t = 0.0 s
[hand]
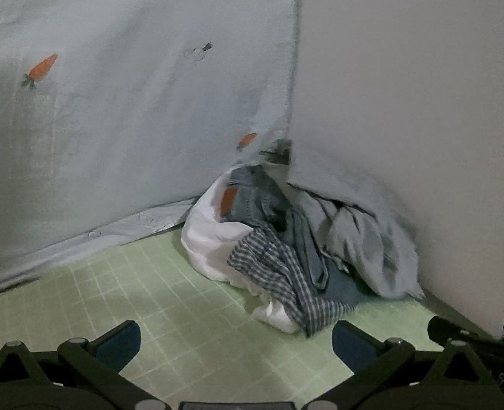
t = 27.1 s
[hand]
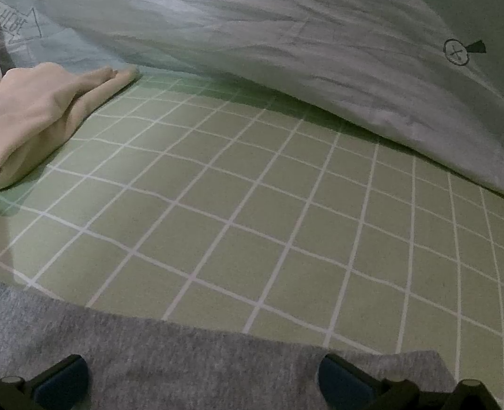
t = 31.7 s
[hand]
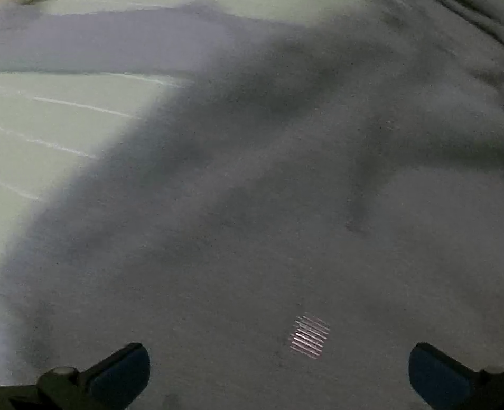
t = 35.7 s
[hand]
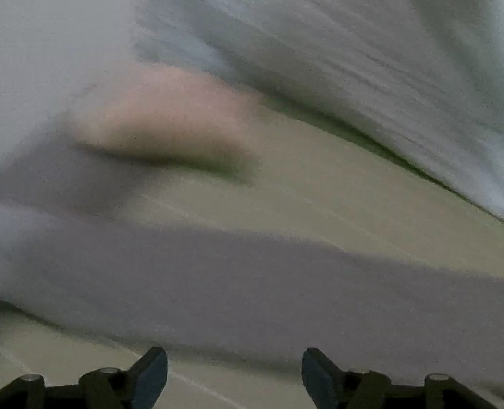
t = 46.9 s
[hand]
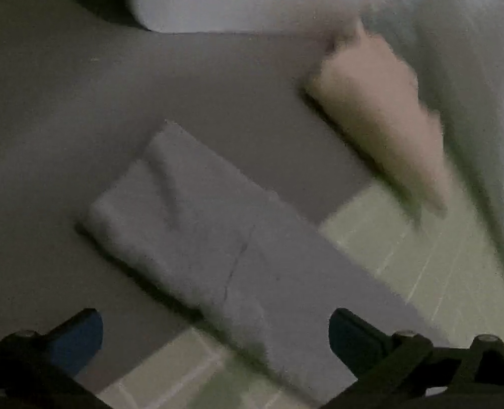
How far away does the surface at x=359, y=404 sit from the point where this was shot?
About 6.5 cm from the camera.

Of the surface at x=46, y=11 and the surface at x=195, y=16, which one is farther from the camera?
I think the surface at x=195, y=16.

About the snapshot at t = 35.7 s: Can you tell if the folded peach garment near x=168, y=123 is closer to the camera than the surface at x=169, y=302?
No

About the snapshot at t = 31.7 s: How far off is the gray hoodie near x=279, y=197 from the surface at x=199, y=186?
It's about 5.2 cm.

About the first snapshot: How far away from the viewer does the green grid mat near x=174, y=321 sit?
The depth is 39.8 cm.

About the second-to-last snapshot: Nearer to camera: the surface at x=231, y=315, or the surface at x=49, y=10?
The surface at x=231, y=315.

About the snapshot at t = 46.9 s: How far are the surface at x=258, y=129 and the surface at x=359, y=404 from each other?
My estimate is 24.8 cm.

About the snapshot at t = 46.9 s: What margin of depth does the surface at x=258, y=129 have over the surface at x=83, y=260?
Depth difference is 12.0 cm.

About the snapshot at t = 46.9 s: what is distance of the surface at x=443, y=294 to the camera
I'd say 36.2 cm.

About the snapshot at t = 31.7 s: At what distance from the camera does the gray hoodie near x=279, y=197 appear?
Somewhere near 24.5 cm.

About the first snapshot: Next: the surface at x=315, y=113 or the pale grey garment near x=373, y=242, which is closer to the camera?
The pale grey garment near x=373, y=242 is the nearer one.

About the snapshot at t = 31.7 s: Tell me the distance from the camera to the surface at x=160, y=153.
Around 27.0 cm.

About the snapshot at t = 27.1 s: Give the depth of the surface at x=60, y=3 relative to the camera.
Roughly 31.9 cm.

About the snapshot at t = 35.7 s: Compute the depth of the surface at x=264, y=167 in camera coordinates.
Roughly 37.8 cm.

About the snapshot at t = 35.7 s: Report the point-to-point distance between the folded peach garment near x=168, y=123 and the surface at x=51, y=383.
The distance is about 24.5 cm.

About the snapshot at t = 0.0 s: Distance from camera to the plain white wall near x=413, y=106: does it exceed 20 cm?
Yes

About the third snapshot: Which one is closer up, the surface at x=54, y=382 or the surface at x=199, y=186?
It looks like the surface at x=54, y=382 is nearer.

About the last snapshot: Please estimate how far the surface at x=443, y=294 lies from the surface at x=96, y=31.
Approximately 41.1 cm.

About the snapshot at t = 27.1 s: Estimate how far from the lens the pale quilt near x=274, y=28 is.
29.1 cm.

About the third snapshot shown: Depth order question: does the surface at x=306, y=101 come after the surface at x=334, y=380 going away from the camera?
Yes

